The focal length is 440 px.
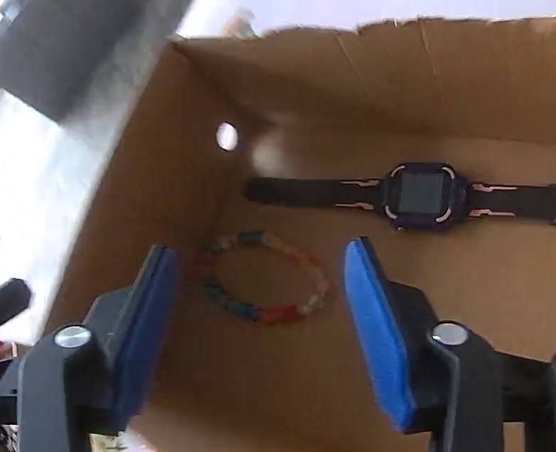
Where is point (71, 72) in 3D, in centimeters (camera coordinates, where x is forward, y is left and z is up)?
(136.6, 74.1, 52.8)

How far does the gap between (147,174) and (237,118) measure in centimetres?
8.8

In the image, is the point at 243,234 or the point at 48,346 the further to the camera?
the point at 243,234

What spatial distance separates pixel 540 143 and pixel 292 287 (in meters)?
0.181

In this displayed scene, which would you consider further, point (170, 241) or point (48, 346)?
point (170, 241)

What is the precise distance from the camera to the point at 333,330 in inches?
10.27

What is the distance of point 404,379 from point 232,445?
0.166 m

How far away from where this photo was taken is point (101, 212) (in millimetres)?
247

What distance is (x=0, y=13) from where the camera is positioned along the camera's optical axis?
111.3cm

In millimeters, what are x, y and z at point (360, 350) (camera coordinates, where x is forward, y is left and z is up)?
(249, -49, -74)

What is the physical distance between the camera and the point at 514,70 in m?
0.189

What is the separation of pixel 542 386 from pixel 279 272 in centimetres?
22.5

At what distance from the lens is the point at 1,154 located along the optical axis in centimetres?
162.3

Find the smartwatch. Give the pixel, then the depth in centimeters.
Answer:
[417,191], 24.8 centimeters

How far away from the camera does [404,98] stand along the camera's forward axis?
24.1cm

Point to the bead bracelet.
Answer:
(262, 281)

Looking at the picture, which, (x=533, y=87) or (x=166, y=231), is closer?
(x=533, y=87)

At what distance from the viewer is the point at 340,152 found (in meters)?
0.296

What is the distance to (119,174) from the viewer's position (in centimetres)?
25.4
